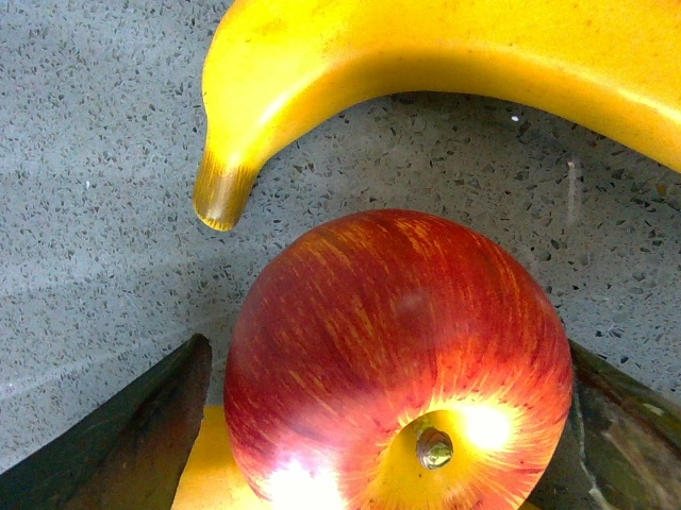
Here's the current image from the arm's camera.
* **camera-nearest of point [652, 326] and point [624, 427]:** Point [624, 427].
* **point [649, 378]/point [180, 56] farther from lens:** Point [180, 56].
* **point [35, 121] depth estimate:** 19.5 centimetres.
